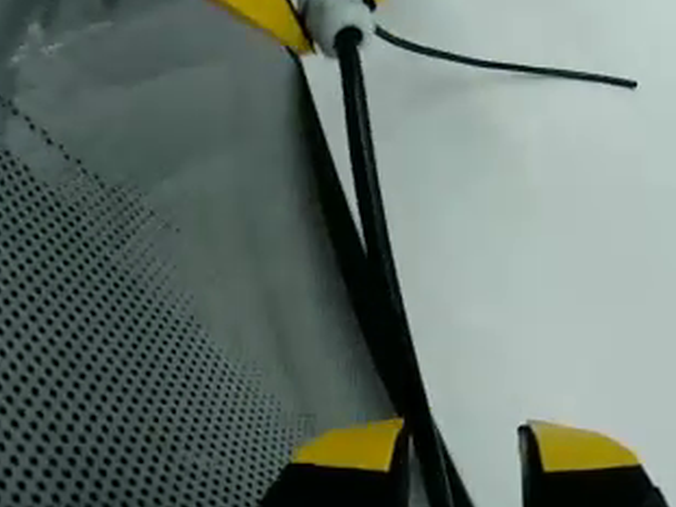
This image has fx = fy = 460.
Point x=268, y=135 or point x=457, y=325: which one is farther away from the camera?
point x=268, y=135
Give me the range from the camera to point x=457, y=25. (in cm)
37.6
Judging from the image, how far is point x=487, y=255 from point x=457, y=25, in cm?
23.5
